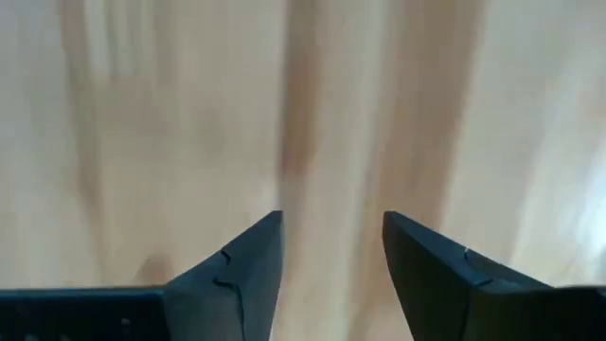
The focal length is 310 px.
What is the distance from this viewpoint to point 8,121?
149mm

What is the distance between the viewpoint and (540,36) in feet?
0.46

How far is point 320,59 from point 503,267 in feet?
0.37

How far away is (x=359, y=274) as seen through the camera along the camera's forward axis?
17.3 centimetres

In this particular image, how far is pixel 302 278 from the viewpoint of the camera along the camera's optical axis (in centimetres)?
17.3

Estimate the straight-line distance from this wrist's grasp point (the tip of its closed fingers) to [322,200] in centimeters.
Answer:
5.2

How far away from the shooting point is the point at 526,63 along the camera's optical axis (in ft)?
0.47

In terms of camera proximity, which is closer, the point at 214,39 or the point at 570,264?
the point at 214,39

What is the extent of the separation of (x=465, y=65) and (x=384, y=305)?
0.445 ft

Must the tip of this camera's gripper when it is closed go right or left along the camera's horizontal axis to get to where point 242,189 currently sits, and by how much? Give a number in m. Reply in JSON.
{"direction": "left", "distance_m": 0.044}

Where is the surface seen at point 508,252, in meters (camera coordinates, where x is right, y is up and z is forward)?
(0.112, -0.046, 0.170)

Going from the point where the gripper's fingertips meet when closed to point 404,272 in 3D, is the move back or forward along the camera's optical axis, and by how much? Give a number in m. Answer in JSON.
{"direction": "back", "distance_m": 0.022}

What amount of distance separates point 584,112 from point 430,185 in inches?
3.24

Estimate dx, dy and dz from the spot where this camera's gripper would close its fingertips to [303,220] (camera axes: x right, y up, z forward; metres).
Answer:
(-0.013, -0.008, 0.055)

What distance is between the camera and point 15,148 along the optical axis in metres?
0.15

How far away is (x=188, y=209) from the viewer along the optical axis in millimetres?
162

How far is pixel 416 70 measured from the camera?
14.5 centimetres

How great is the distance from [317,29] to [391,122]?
0.183ft

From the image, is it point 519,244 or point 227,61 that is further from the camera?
point 519,244

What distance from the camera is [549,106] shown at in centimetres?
15.0

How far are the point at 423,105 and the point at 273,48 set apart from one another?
0.252 feet

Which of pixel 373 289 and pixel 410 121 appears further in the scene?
pixel 373 289

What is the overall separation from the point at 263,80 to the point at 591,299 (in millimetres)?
135

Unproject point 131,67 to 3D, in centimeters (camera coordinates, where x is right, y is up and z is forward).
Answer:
(-8.3, 4.8, 14.3)

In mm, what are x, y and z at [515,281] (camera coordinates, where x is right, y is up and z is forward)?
(41, -22, 61)
